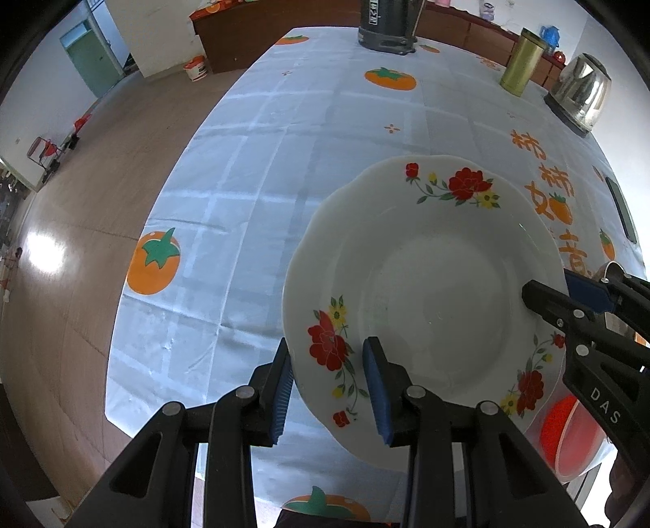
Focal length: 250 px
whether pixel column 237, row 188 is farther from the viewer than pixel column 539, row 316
Yes
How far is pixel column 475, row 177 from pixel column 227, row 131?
Around 12.6 inches
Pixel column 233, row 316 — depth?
Around 8.4 inches
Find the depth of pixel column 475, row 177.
Around 4.9 inches
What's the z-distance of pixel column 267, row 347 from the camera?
Around 8.0 inches
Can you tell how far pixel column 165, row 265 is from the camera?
Around 9.2 inches
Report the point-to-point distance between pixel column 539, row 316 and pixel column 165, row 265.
Around 13.3 inches
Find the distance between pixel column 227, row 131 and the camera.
Around 11.3 inches
